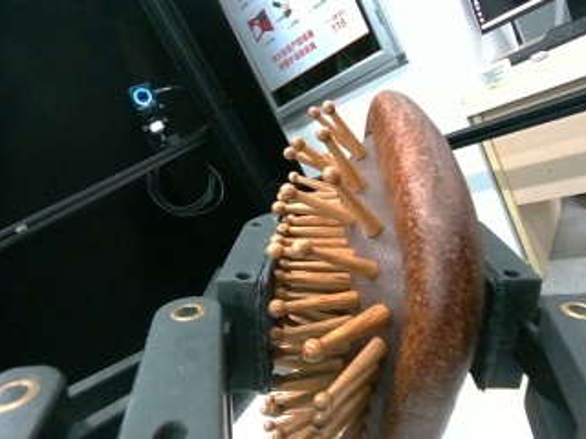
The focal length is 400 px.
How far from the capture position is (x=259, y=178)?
1.483 metres

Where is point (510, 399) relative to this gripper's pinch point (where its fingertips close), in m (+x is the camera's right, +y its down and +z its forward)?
(0.195, 0.172, 0.262)

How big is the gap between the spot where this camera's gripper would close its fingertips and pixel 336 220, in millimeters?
9

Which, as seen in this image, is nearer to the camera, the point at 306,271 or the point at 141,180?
the point at 306,271

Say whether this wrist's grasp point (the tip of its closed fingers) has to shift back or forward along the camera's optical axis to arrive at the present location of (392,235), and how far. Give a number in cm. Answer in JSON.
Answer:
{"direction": "back", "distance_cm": 2.4}

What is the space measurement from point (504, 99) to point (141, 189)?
117.4 cm

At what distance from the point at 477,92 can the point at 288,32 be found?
26.66 inches

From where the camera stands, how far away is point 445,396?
0.220 ft

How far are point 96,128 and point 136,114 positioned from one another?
140 millimetres

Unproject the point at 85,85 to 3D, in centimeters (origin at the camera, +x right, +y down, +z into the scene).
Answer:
(-63.4, -41.4, 127.2)

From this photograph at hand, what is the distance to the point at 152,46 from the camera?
139.5 centimetres

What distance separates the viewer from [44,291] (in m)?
1.166

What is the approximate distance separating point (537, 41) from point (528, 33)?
0.517 metres

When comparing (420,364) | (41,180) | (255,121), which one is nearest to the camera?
(420,364)

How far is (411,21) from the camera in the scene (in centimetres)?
117.1

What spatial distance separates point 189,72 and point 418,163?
143.9cm

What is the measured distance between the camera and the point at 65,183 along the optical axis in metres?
1.213

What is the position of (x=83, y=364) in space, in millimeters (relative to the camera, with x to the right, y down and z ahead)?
(-612, 428, 1219)

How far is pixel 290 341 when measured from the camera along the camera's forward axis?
3.38 inches

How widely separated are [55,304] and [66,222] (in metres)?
0.237

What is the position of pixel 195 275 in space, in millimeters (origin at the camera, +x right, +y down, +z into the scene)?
(-348, 201, 1465)

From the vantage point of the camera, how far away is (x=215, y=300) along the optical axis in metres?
0.084

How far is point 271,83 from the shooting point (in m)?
1.573

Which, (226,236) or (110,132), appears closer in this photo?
(110,132)

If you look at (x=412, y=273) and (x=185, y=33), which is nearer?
(x=412, y=273)

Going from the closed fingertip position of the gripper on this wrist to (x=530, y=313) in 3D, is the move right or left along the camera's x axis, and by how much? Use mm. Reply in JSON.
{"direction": "right", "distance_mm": 30}

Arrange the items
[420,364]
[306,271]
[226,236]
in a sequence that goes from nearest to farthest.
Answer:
[420,364], [306,271], [226,236]
